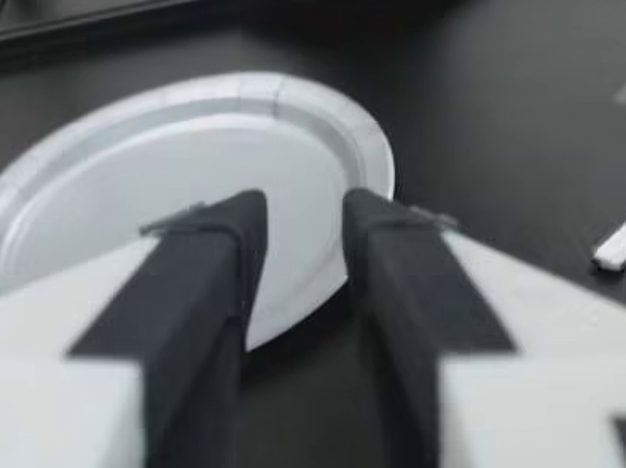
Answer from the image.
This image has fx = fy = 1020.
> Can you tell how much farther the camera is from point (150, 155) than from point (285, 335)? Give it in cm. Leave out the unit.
16.4
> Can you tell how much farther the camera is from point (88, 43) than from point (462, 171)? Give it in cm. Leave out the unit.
24.8
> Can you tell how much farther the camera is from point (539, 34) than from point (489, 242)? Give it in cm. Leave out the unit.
16.3
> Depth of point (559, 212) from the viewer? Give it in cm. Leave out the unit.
55.3
